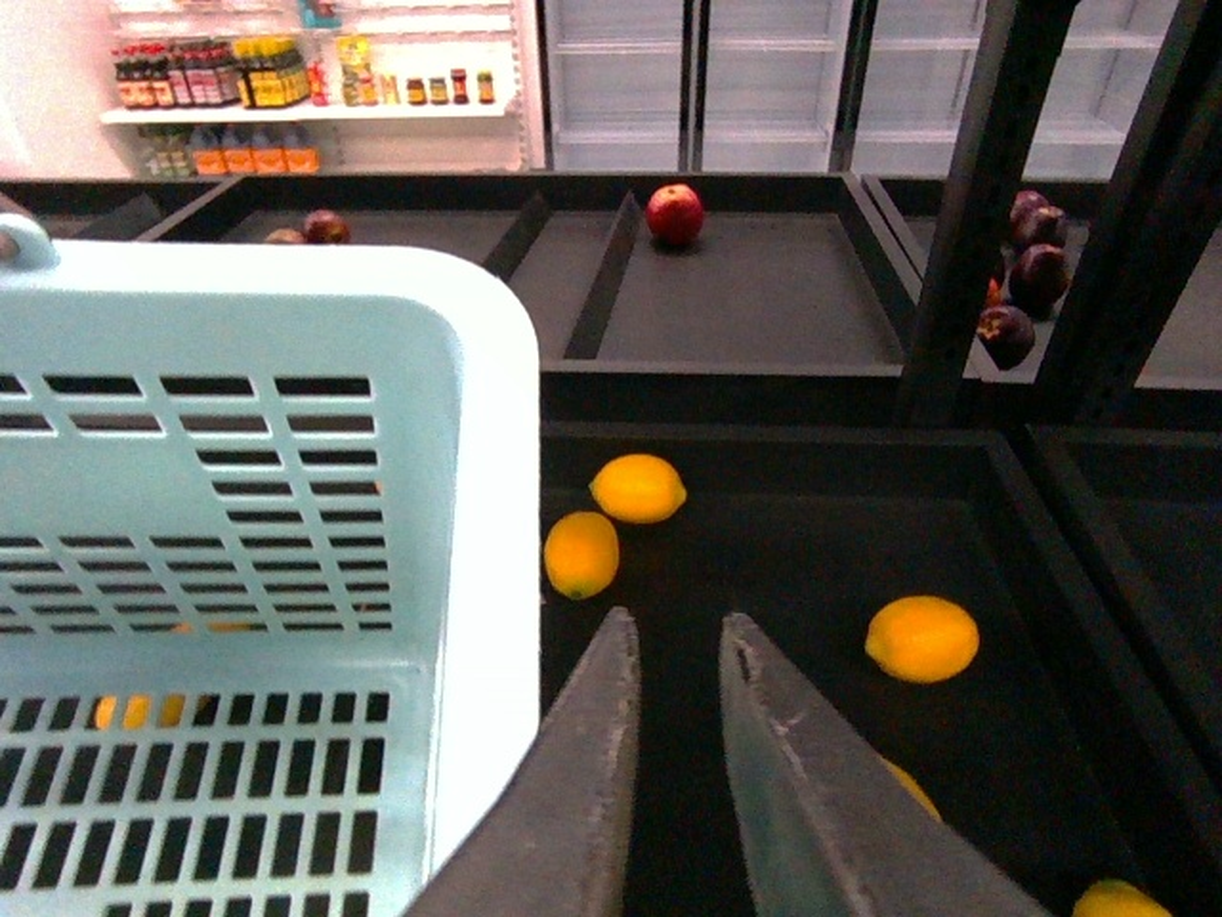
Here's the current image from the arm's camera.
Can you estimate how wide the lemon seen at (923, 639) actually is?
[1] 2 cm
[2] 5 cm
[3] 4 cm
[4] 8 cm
4
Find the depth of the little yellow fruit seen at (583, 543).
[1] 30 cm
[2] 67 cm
2
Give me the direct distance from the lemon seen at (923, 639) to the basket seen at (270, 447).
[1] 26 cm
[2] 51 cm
2
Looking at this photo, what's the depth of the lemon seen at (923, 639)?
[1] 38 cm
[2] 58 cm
2
